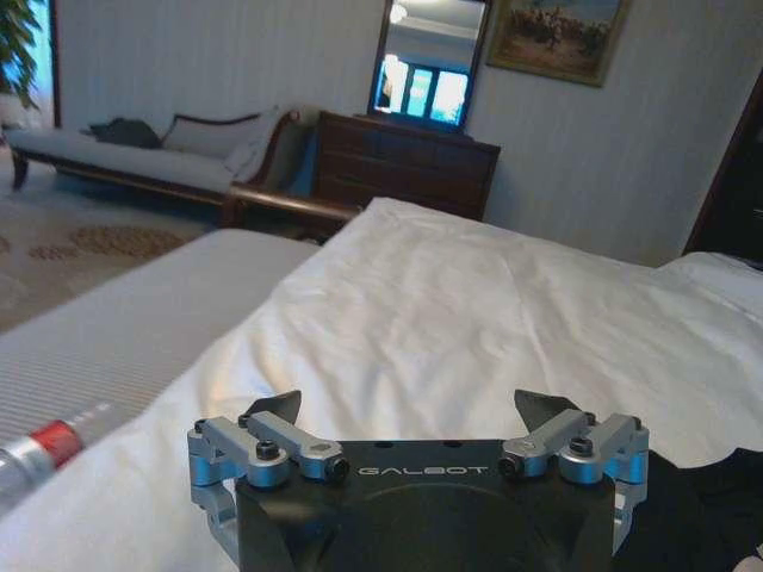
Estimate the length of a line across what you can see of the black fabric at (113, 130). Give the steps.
Real size ≈ 46.5 cm
Opposite edges: (89, 127), (158, 136)
Apparent size = sqrt((158 - 89)^2 + (136 - 127)^2) = 70 px
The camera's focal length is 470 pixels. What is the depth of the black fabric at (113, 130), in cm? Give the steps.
Depth = focal length * real size / apparent size = 470 * 46.5 / 70 = 312.2 cm
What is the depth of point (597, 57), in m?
3.05
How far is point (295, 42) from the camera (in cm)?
320.2
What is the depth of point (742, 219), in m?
3.07
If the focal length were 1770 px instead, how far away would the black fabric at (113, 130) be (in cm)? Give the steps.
Depth = focal length * real size / apparent size = 1770 * 46.5 / 70 = 1175.8 cm
